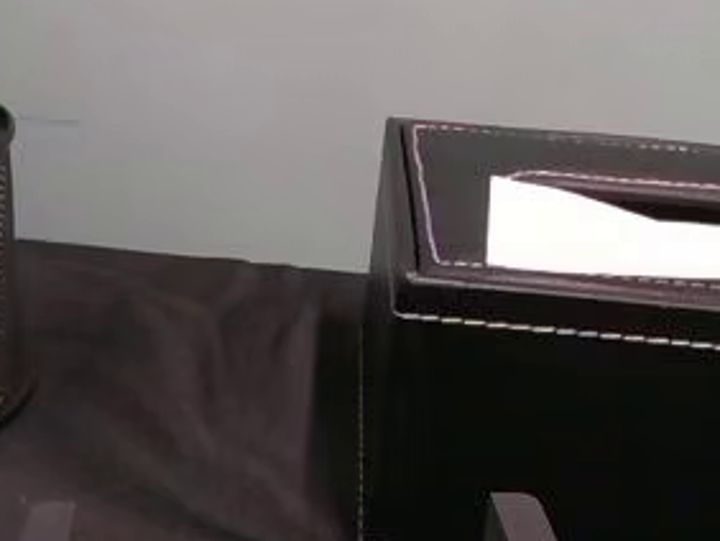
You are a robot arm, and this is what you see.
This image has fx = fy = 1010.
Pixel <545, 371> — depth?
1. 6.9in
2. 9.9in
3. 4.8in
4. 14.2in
2. 9.9in
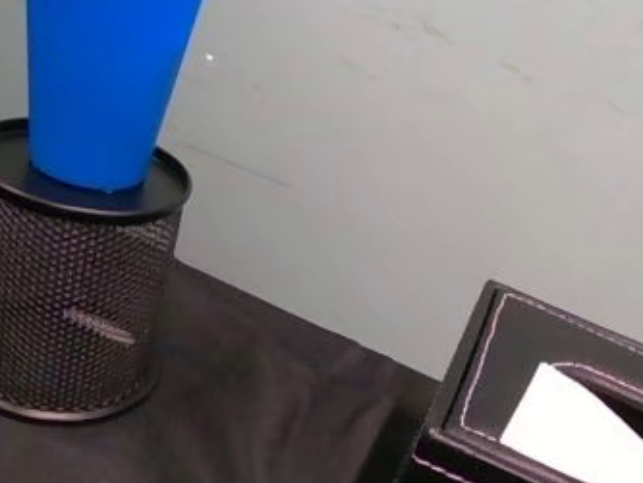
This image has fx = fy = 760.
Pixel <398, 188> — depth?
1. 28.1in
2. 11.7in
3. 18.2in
1. 28.1in
